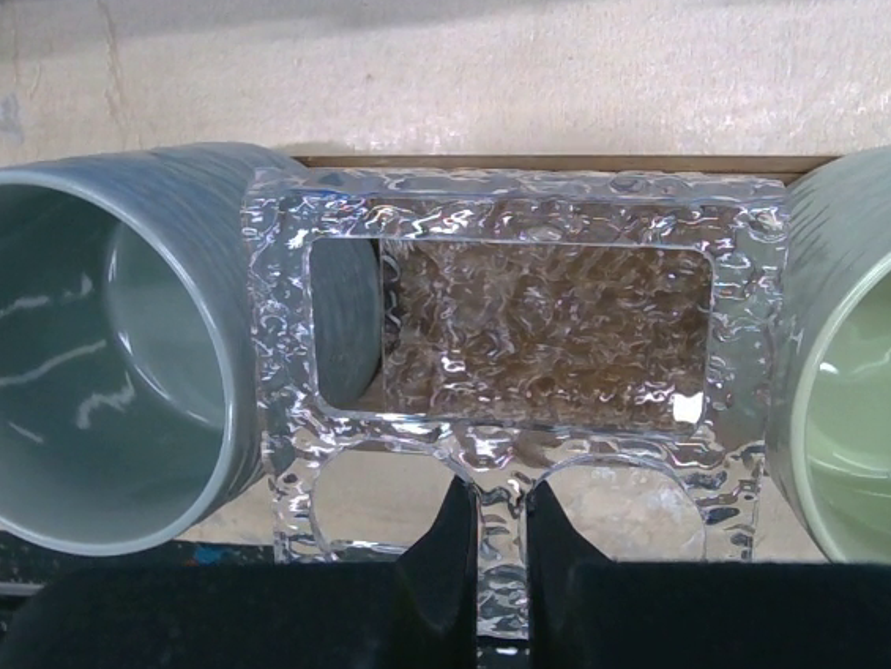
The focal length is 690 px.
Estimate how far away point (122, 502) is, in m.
0.178
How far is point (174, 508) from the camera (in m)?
0.166
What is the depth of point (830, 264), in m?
0.131
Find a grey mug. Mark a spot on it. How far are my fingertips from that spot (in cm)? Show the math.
Where the fingertips would meet: pixel (505, 491), depth ~ 14.6 cm
Grey mug: pixel (46, 302), depth ~ 19.8 cm
Ahead = object depth - fingertip depth = 19.8 - 14.6 = 5.2 cm
Right of the fingertips ~ -13.5 cm
Down from the fingertips ~ -4.2 cm
Distance = sqrt(ahead**2 + right**2 + down**2) = sqrt(5.2**2 + (-13.5)**2 + (-4.2)**2) = 15.1 cm
